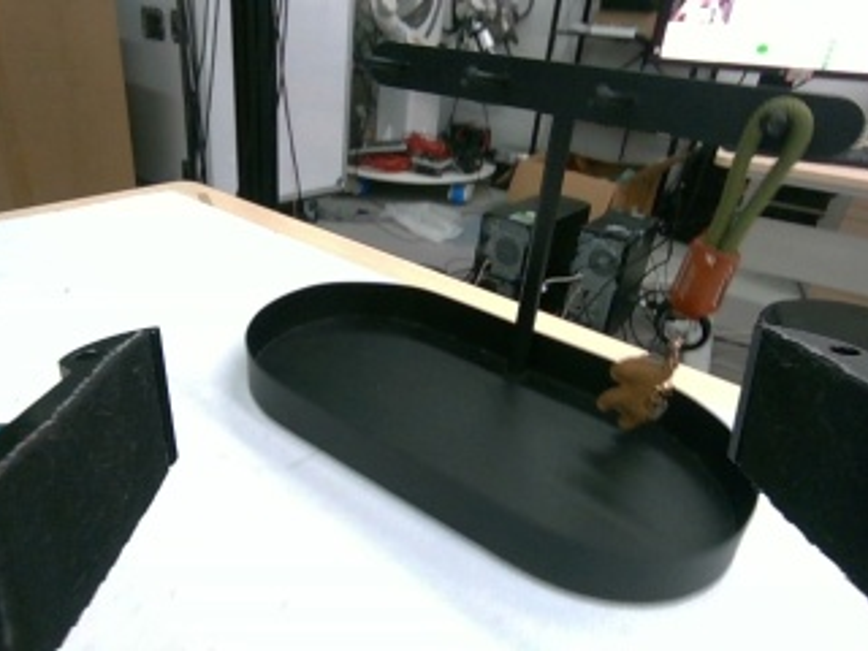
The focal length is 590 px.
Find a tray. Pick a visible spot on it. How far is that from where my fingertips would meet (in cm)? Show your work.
Where the fingertips would meet: at (433, 359), depth ≈ 11.2 cm
Tray: at (608, 508), depth ≈ 29.1 cm
Forward = object depth - fingertip depth = 29.1 - 11.2 = 17.9 cm
Right of the fingertips ≈ 10.1 cm
Down from the fingertips ≈ 8.4 cm
Straight-line distance = √(forward² + right² + down²) = √(17.9² + 10.1² + 8.4²) = 22.2 cm
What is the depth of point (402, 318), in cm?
44.1
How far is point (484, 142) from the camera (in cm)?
333.8
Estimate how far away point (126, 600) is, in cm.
22.9
